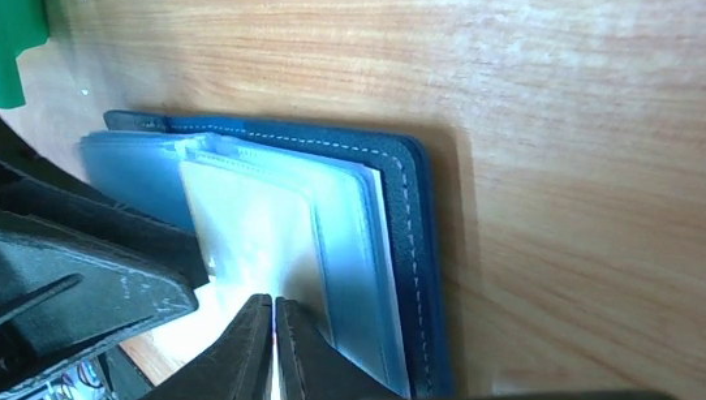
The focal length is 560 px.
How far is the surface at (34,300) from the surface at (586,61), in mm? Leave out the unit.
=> 157
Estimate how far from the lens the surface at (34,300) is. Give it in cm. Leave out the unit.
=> 16
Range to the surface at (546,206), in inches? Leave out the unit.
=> 4
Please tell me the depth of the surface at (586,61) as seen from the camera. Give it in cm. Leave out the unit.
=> 8
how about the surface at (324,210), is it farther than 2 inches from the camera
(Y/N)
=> Y
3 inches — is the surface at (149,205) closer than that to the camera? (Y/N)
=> N
